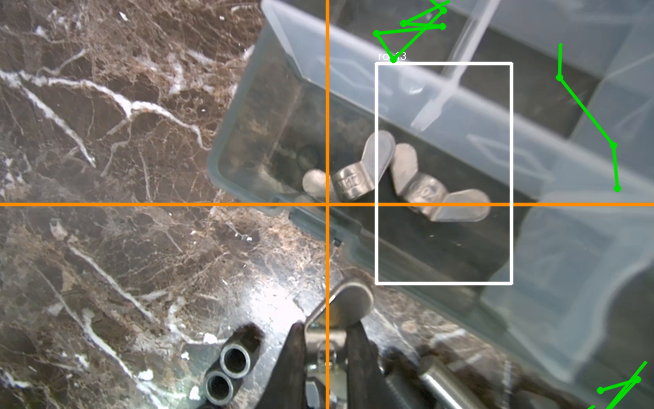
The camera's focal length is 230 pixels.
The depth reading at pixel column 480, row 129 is 8 cm.
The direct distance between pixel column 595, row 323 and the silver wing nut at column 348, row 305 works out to 8 cm.
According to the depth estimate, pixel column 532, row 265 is 11 cm from the camera.
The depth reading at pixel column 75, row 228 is 17 cm.
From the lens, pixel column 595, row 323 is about 7 cm away.
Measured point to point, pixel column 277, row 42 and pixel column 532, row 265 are 15 cm apart.
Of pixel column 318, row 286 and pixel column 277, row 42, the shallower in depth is pixel column 277, row 42.
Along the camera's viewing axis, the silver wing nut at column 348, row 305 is 9 cm out.
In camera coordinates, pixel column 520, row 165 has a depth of 9 cm.
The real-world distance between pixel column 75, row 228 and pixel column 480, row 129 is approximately 26 cm.
